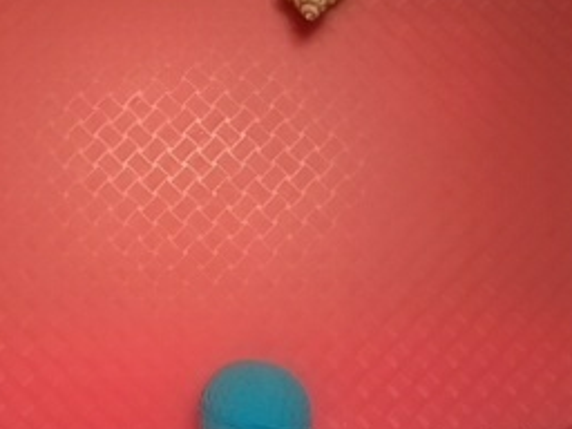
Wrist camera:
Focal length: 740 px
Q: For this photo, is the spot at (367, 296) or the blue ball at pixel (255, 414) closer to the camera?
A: blue ball at pixel (255, 414)
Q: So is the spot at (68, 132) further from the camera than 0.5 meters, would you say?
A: nope
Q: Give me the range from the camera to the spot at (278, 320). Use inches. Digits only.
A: 11.9
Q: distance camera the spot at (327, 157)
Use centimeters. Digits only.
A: 31.8
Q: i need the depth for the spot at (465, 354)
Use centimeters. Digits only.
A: 31.4
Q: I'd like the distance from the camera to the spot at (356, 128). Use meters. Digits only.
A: 0.322
